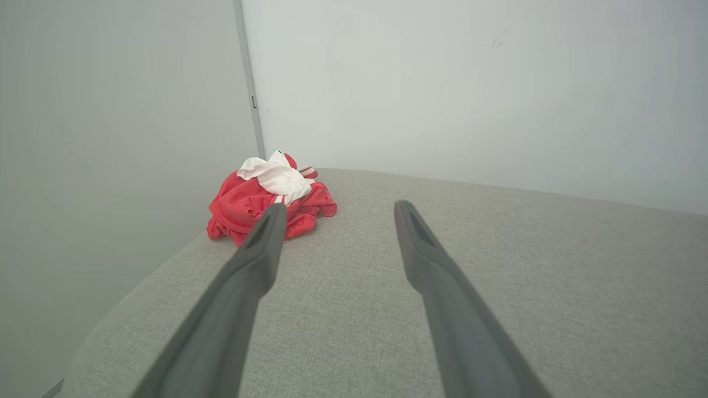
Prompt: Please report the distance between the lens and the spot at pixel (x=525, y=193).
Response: Roughly 459 millimetres

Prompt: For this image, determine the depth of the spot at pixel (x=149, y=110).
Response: Roughly 545 millimetres

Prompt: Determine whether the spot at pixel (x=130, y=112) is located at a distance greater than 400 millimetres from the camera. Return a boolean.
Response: True

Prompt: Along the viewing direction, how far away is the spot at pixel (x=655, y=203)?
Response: Roughly 589 millimetres

